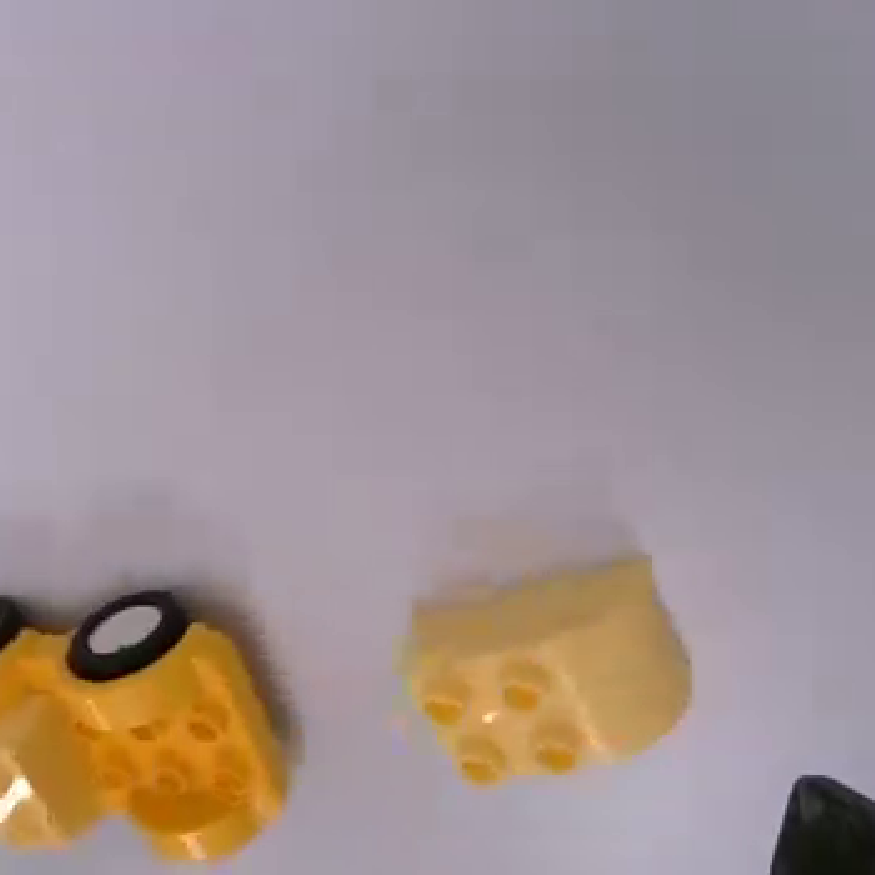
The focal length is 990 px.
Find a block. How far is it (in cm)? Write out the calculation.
Pixel: (546, 671)
Edges: (410, 698), (683, 646)
Span in pixels = sqrt((683 - 410)**2 + (698 - 646)**2) = 278 px
Physical span ~ 5.2 cm
Depth = focal length * physical span / span in pixels = 990 * 5.2 / 278 = 18.5 cm
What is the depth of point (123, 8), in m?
0.158
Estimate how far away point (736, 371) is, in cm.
15.7
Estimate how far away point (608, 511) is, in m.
0.177
